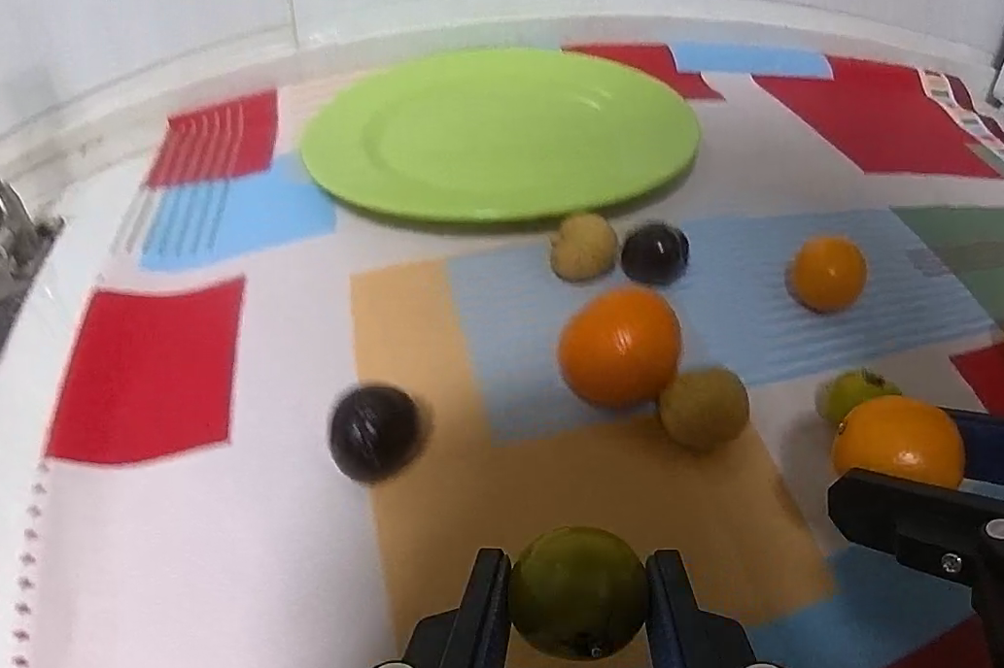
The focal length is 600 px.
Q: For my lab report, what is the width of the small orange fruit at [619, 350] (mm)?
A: 38 mm
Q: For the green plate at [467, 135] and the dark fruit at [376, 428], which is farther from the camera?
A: The green plate
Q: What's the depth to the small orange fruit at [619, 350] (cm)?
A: 17.4 cm
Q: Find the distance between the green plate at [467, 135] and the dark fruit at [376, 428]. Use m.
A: 0.214 m
